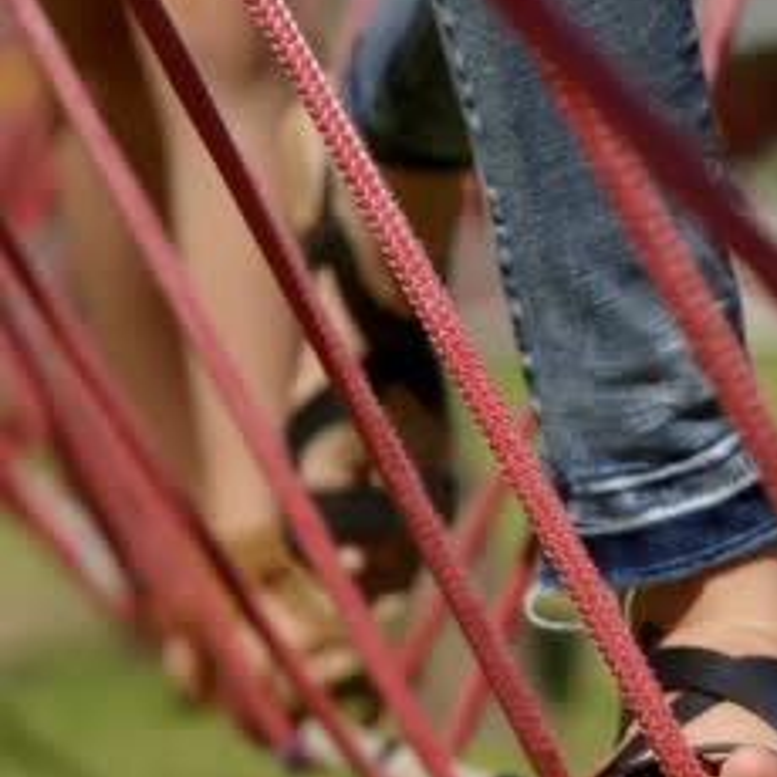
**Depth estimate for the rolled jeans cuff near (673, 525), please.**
2.06 m.

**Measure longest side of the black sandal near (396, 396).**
0.26 m.

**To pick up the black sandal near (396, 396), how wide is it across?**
0.10 m.

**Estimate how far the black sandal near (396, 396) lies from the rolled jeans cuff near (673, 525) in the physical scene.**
0.56 m.

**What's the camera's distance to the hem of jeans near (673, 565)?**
2.07 m.

